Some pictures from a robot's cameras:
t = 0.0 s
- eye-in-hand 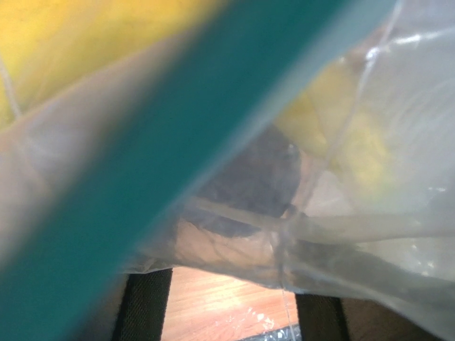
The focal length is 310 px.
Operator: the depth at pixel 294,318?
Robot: 29.0 centimeters or so.
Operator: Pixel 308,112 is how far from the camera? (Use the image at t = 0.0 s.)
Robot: Approximately 16.7 centimeters.
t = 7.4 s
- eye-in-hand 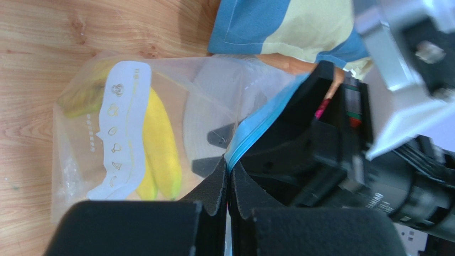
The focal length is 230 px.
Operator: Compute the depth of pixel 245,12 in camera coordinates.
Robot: Maybe 32.4 centimeters.
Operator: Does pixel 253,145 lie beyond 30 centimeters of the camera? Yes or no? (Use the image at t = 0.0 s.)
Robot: No.
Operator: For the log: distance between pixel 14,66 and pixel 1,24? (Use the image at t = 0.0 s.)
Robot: Around 1.6 centimeters, point to point.
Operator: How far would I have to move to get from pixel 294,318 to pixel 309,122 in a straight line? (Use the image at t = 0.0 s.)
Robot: It comes to 20.9 centimeters.
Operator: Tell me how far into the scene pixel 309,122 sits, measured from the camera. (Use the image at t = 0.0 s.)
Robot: The depth is 16.8 centimeters.
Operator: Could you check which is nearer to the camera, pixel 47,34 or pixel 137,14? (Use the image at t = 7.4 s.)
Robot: Pixel 47,34 is the nearer one.
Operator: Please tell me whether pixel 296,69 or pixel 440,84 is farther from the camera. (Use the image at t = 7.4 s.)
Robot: The more distant is pixel 296,69.
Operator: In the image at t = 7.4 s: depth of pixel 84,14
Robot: Maybe 26.7 centimeters.
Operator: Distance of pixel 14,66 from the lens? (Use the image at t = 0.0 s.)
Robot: Roughly 12.7 centimeters from the viewpoint.
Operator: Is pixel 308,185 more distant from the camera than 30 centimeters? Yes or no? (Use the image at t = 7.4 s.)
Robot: No.
